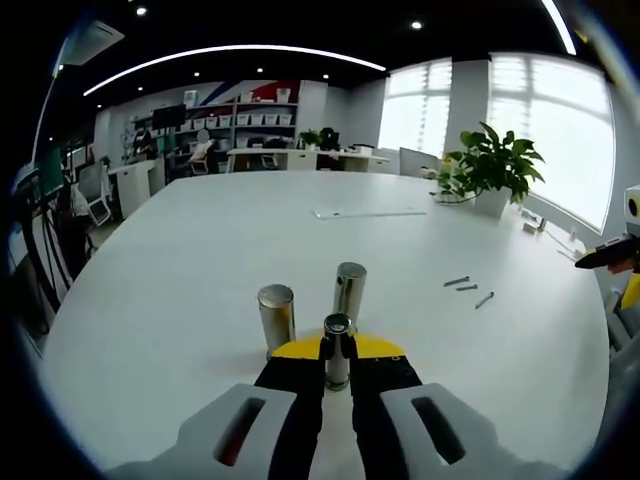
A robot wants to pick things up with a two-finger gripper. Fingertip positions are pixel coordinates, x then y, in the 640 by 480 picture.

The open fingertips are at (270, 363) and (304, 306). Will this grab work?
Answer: Yes

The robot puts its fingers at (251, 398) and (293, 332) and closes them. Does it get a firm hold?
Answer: No

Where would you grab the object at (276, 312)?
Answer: [[246, 330], [312, 326]]

